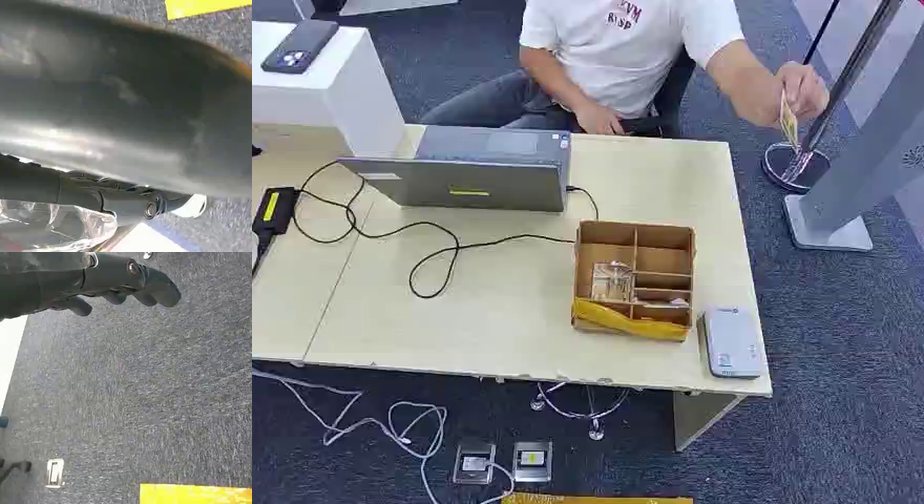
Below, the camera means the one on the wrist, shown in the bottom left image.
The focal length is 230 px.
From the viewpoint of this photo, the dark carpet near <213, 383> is 0.617 metres away.
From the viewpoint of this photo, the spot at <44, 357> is 1.368 metres away.
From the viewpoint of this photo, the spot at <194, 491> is 0.548 metres away.
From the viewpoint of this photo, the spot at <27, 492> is 1.055 metres away.
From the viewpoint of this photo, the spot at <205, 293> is 0.738 metres away.
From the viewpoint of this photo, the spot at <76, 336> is 1.182 metres away.
